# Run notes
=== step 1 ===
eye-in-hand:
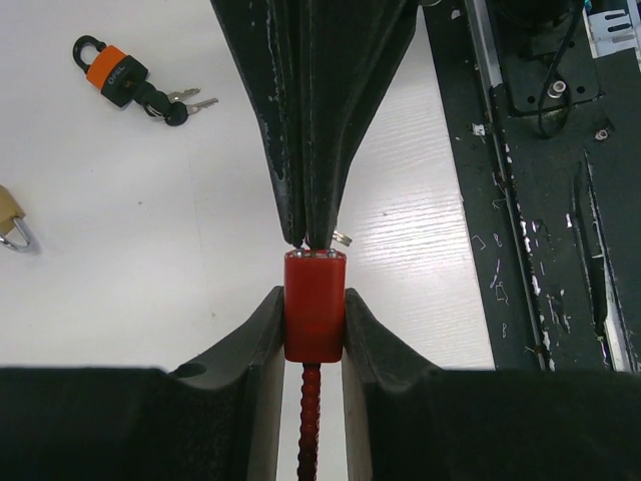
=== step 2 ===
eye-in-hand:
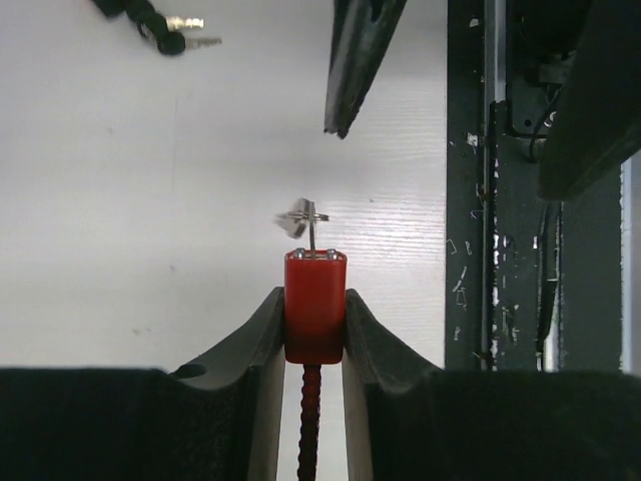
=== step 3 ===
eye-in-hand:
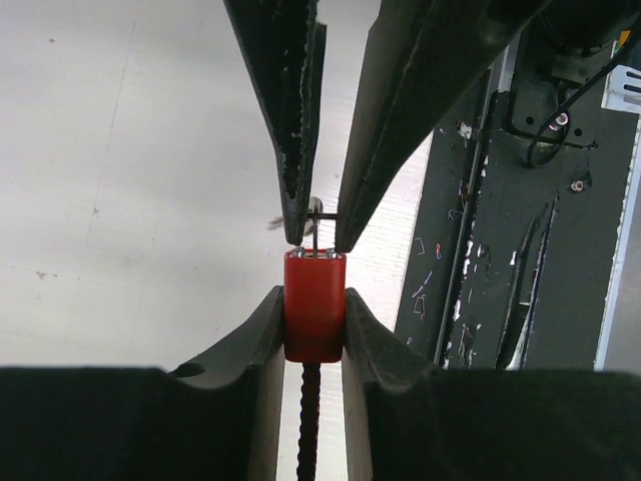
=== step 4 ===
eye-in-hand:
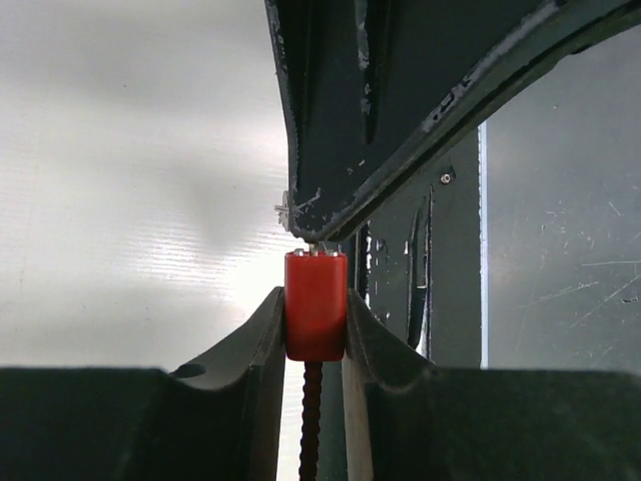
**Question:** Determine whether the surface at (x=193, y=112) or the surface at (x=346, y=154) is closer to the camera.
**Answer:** It looks like the surface at (x=346, y=154) is nearer.

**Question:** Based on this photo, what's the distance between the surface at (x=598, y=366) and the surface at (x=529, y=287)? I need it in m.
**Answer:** They're about 0.128 m apart.

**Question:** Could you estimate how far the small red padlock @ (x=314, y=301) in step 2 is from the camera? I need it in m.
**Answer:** I'd say 0.110 m.

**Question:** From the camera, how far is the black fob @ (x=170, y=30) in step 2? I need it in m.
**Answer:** That's 0.329 m.

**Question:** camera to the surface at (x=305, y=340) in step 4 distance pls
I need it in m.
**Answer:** Somewhere near 0.110 m.

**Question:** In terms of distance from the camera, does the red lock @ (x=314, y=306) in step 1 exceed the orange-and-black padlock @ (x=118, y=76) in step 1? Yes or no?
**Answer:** No

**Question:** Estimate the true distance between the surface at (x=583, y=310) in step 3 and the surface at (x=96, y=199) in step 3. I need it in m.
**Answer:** It's about 0.385 m.

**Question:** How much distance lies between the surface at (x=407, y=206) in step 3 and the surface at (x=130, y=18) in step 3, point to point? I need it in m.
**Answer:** About 0.252 m apart.

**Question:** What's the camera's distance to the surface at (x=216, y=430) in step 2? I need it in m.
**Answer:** Looks like 0.053 m.

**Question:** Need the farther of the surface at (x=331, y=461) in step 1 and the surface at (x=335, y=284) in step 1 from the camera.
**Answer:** Farther: the surface at (x=331, y=461) in step 1

